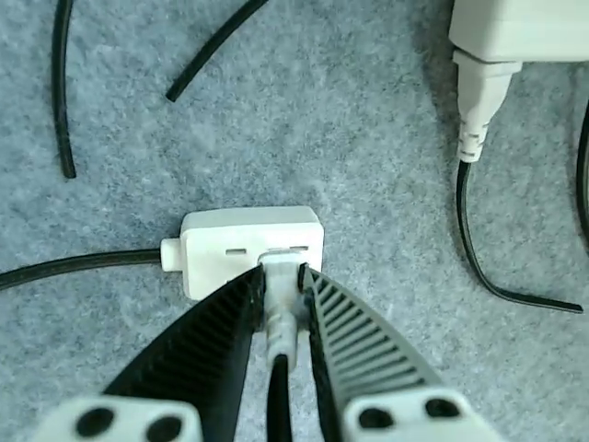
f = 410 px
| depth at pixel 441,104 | 6 in |
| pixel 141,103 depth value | 5 in |
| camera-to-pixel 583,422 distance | 10 in |
